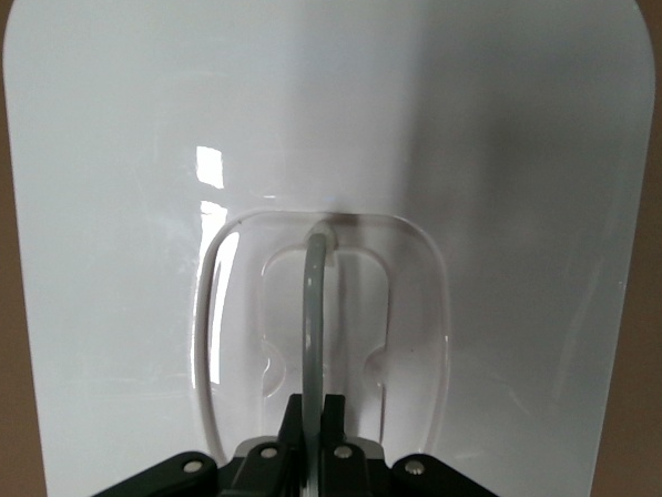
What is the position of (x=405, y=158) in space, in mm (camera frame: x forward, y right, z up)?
(161, 28, 34)

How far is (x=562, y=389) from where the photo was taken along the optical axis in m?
0.176

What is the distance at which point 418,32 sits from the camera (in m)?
0.153

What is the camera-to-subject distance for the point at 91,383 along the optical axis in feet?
0.625

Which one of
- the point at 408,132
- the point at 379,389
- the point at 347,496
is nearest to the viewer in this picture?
the point at 347,496

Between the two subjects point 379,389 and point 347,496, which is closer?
point 347,496

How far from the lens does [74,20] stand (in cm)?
16.0

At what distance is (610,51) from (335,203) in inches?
4.38

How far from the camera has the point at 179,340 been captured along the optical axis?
0.184 meters

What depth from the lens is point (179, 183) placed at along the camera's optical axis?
0.558ft

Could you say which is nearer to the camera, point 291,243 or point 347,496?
point 347,496

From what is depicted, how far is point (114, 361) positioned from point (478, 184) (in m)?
0.169

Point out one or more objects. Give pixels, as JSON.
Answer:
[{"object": "clear handle", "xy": [315, 320]}]

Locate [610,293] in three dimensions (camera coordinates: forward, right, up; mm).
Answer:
(167, 112, -18)

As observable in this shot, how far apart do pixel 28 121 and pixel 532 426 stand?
23.9 cm

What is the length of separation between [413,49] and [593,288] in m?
0.116

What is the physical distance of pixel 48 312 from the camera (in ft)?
0.604

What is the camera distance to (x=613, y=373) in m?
0.175
